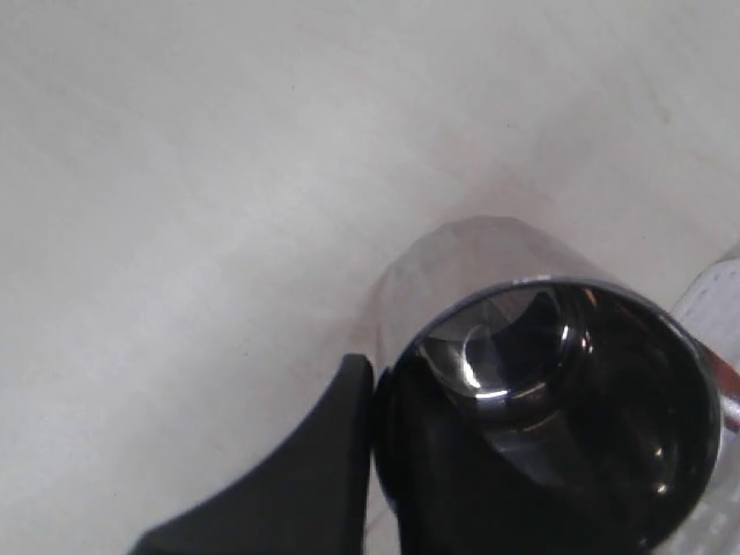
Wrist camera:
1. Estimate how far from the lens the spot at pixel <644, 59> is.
The depth is 0.227m.
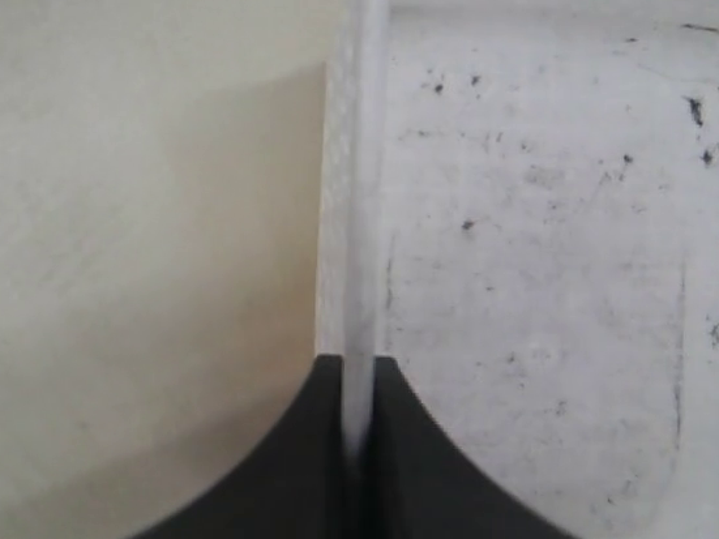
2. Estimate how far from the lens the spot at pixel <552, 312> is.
The depth is 0.201m.
